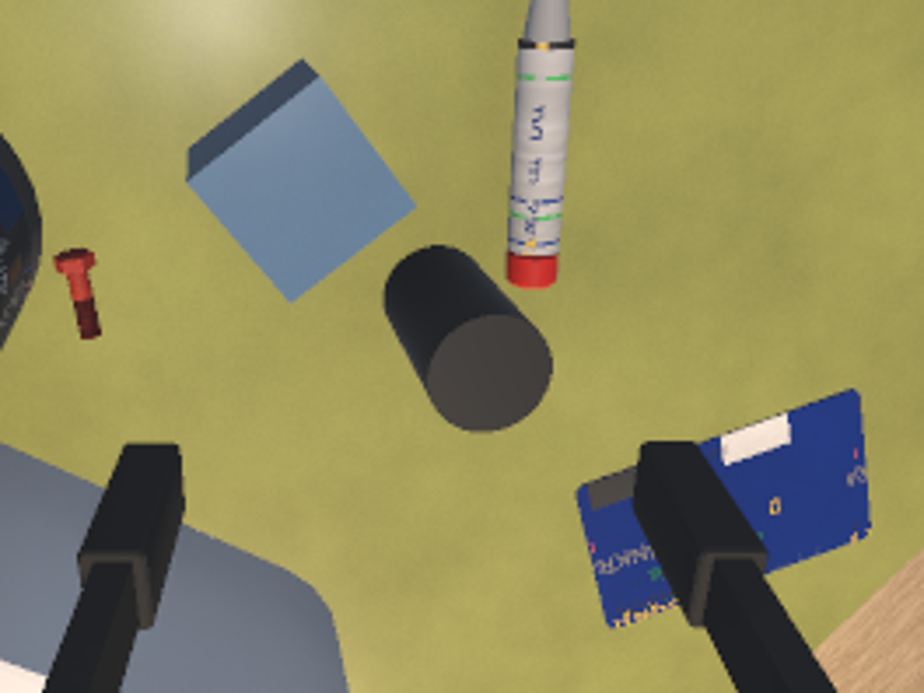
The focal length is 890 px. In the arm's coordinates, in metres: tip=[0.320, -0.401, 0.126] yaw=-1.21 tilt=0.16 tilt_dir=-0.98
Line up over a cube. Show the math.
Cube: pixel (295, 180)
Where the gripper would land: (339, 306)
Error right in the picture ≈ -0.013 m
Error up in the picture ≈ 0.040 m
Picture right, in the arm's axes = (cos(yaw), sin(yaw)) = (cos(-1.21), sin(-1.21)) = (0.353, -0.936)
Picture up, in the arm's axes = (-sin(yaw), cos(yaw)) = (0.936, 0.353)
Move = error right * picture right + error up * picture up = -0.013 * (0.353, -0.936) + 0.040 * (0.936, 0.353) = (0.033, 0.026) m
New position = tip + move = (0.320, -0.401) + (0.033, 0.026) = (0.353, -0.375) m
Distance to move = sqrt(0.033^2 + 0.026^2) = 0.042 m
Lined up already (within 0.02 m)? 0.042 >= 0.02, so no
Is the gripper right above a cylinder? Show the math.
Cylinder: pixel (467, 341)
Where the gripper would land: (339, 306)
Error right in the picture ≈ 0.020 m
Error up in the picture ≈ 0.010 m (as if seen from straight overhead; perspective puts the point's pixel below the landing spot)
Picture right, in the arm's axes = (cos(yaw), sin(yaw)) = (cos(-1.21), sin(-1.21)) = (0.353, -0.936)
Picture up, in the arm's axes = (-sin(yaw), cos(yaw)) = (0.936, 0.353)
Move = error right * picture right + error up * picture up = 0.020 * (0.353, -0.936) + 0.010 * (0.936, 0.353) = (0.016, -0.015) m
New position = tip + move = (0.320, -0.401) + (0.016, -0.015) = (0.336, -0.416) m
Distance to move = sqrt(0.016^2 + (-0.015)^2) = 0.022 m
Lined up (within 0.02 m)? 0.022 >= 0.02, so no
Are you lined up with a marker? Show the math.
Marker: pixel (540, 120)
Where the gripper would land: (339, 306)
Error right in the picture ≈ 0.044 m
Error up in the picture ≈ 0.046 m
Picture right, in the arm's axes = (cos(yaw), sin(yaw)) = (cos(-1.21), sin(-1.21)) = (0.353, -0.936)
Picture up, in the arm's axes = (-sin(yaw), cos(yaw)) = (0.936, 0.353)
Move = error right * picture right + error up * picture up = 0.044 * (0.353, -0.936) + 0.046 * (0.936, 0.353) = (0.059, -0.025) m
New position = tip + move = (0.320, -0.401) + (0.059, -0.025) = (0.379, -0.426) m
Distance to move = sqrt(0.059^2 + (-0.025)^2) = 0.064 m
Lined up (within 0.02 m)? 0.064 >= 0.02, so no
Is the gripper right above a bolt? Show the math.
Bolt: pixel (82, 288)
Where the gripper would land: (339, 306)
Error right in the picture ≈ -0.059 m
Error up in the picture ≈ 0.011 m
Picture right, in the arm's axes = (cos(yaw), sin(yaw)) = (cos(-1.21), sin(-1.21)) = (0.353, -0.936)
Picture up, in the arm's axes = (-sin(yaw), cos(yaw)) = (0.936, 0.353)
Move = error right * picture right + error up * picture up = -0.059 * (0.353, -0.936) + 0.011 * (0.936, 0.353) = (-0.011, 0.059) m
New position = tip + move = (0.320, -0.401) + (-0.011, 0.059) = (0.309, -0.342) m
Distance to move = sqrt((-0.011)^2 + 0.059^2) = 0.060 m
Lined up (within 0.02 m)? 0.060 >= 0.02, so no
